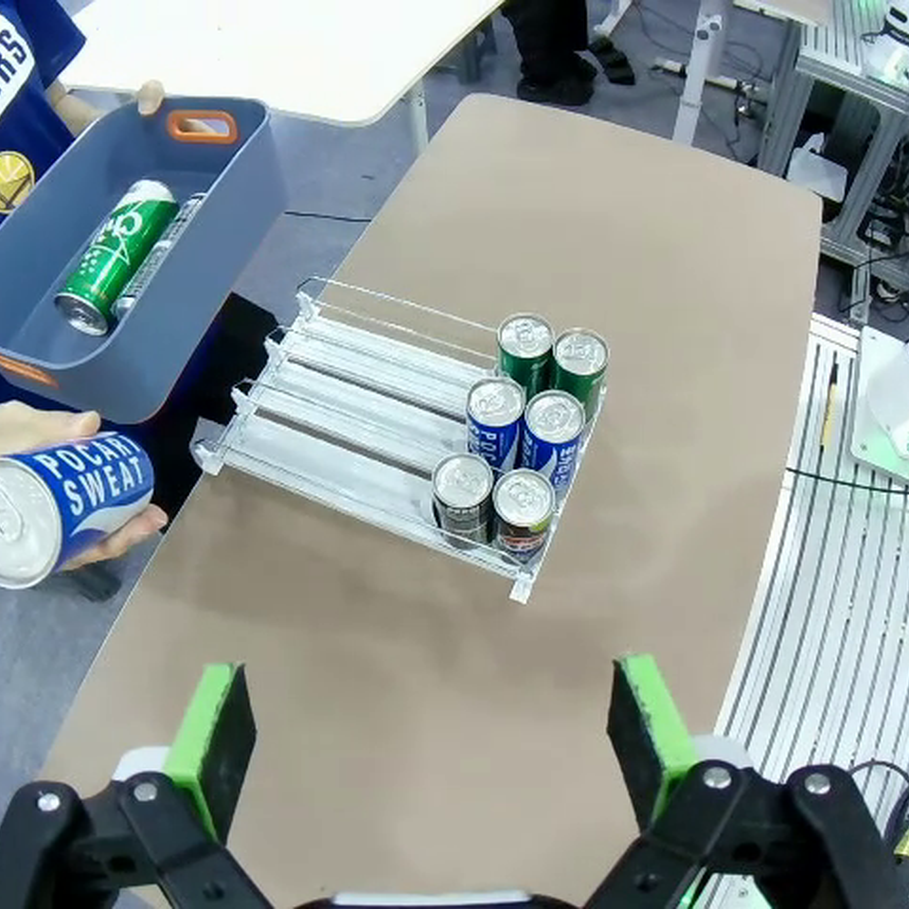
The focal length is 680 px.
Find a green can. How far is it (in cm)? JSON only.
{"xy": [525, 336], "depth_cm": 61.3}
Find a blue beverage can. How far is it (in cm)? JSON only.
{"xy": [495, 398], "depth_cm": 58.5}
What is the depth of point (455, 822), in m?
0.559
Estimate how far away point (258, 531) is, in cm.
69.8
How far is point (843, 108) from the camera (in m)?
1.735
